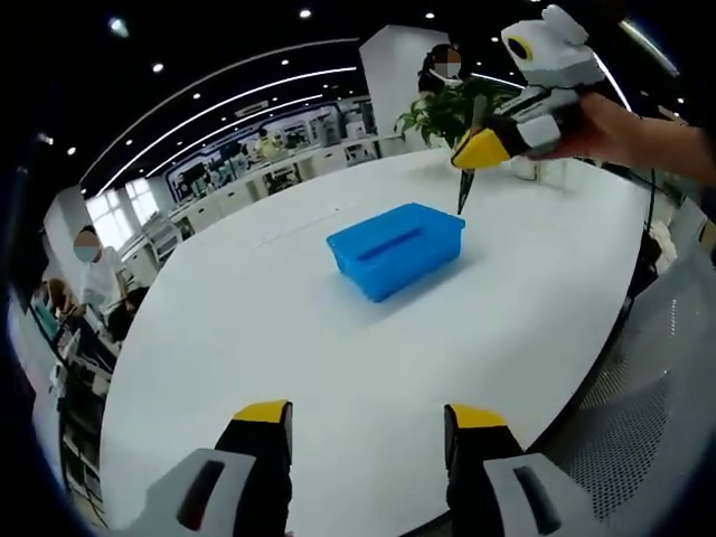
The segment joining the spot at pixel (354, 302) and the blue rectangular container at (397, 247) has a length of 12.5 centimeters.
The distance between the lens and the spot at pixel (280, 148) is 427.6 centimeters.
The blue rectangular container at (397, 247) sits 36.9 centimeters from the camera.
